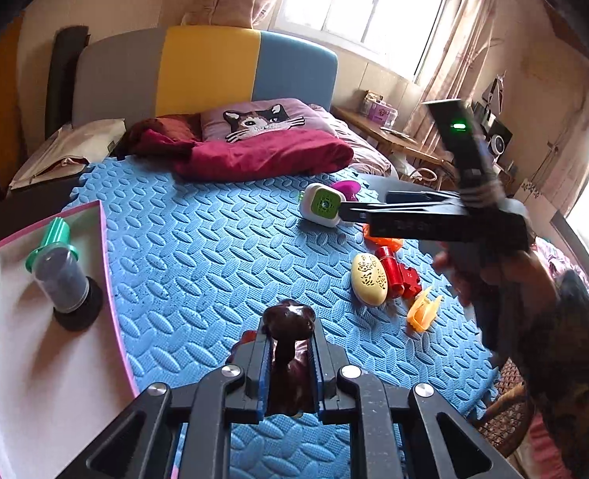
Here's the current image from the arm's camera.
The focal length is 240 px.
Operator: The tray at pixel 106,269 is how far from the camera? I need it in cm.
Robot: 16.2
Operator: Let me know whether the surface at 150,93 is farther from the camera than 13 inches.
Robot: yes
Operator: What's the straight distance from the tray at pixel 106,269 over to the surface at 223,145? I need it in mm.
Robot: 302
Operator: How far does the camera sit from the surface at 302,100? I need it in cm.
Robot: 93.6
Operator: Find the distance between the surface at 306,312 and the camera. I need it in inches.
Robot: 4.2
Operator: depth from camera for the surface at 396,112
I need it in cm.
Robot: 137.0
